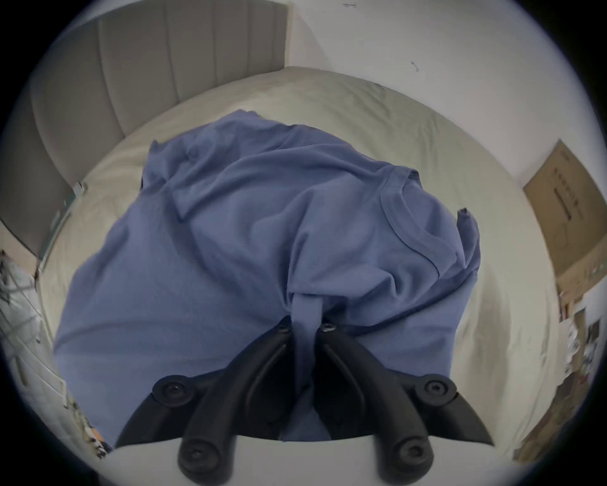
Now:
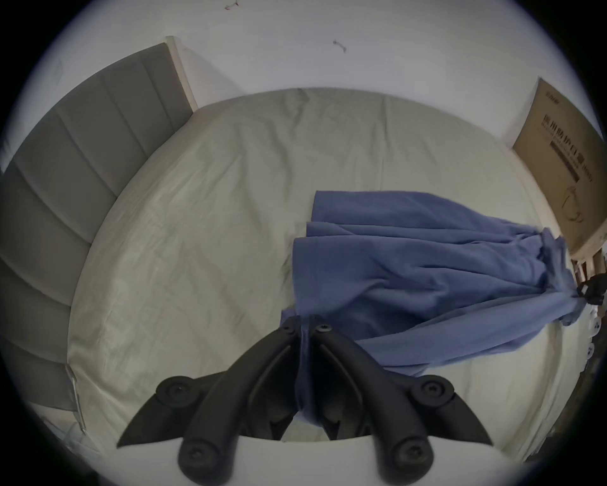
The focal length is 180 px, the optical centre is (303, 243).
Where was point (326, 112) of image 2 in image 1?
[403, 103]
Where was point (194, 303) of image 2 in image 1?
[346, 126]
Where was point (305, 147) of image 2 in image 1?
[396, 109]
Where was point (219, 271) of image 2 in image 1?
[363, 123]
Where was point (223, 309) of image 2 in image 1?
[369, 134]
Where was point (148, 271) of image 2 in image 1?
[295, 107]
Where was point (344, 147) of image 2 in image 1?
[417, 119]
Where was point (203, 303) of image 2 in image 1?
[354, 128]
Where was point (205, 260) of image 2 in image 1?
[351, 117]
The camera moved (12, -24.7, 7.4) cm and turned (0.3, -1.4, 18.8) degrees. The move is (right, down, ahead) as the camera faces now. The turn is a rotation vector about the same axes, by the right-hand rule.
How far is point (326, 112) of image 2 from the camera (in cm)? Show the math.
Match in image 1: (403, 103)
Lens distortion: too large to triangulate
Depth by eye ≈ 33.0 cm
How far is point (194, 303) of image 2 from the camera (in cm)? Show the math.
Match in image 1: (346, 126)
Lens distortion: too large to triangulate
Depth by eye ≈ 15.3 cm
